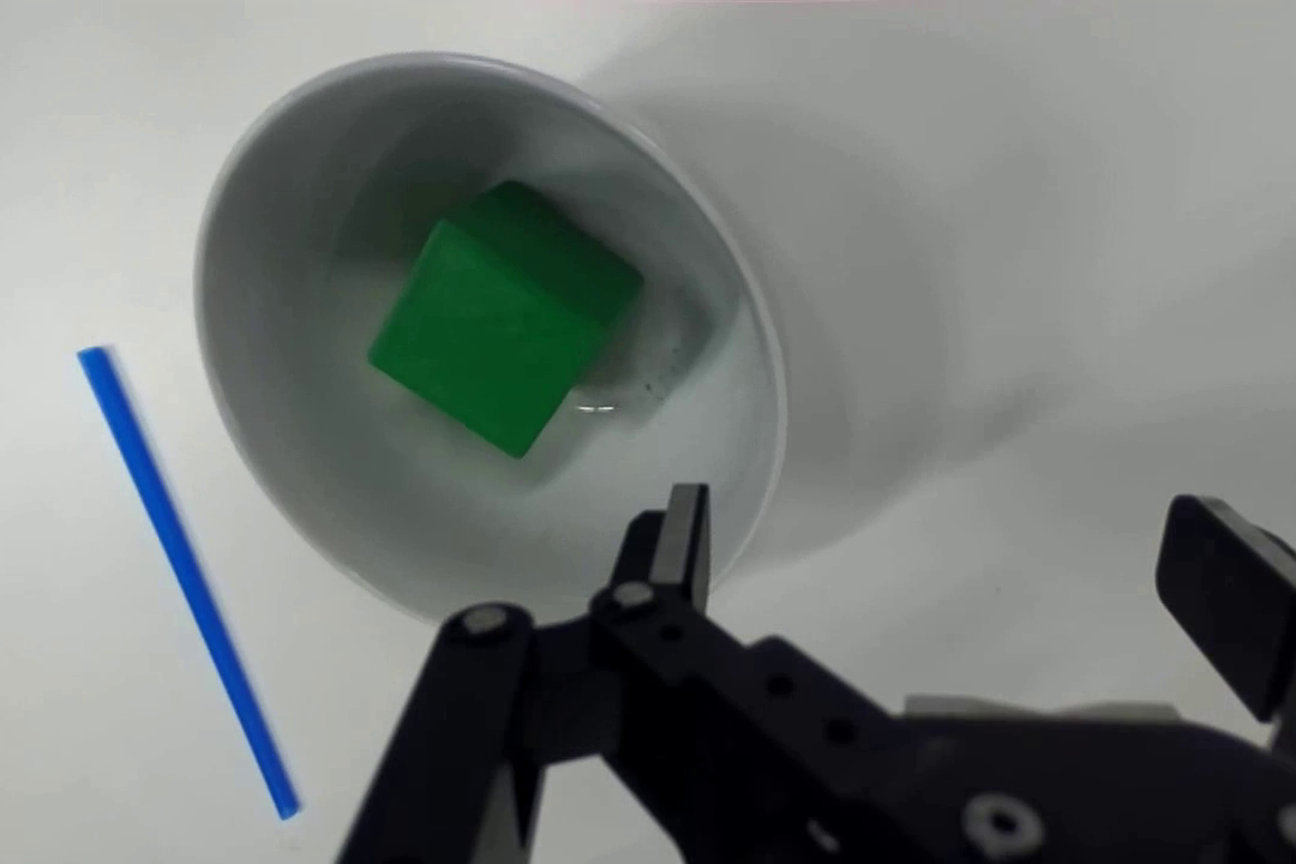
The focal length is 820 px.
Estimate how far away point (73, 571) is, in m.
0.374
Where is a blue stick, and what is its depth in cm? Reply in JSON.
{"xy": [187, 576], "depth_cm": 35.9}
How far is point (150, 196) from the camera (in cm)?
29.5
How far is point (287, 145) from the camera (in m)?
0.197
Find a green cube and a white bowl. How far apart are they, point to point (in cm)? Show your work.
Green cube: at (502, 317), depth ~ 22.4 cm
White bowl: at (287, 301), depth ~ 22.9 cm
Gap in the image plane ~ 6.2 cm
Depth gap = 22.9 - 22.4 = 0.5 cm
Distance = sqrt(gap in the image plane**2 + depth gap**2) = sqrt(6.2**2 + 0.5**2) = 6.2 cm
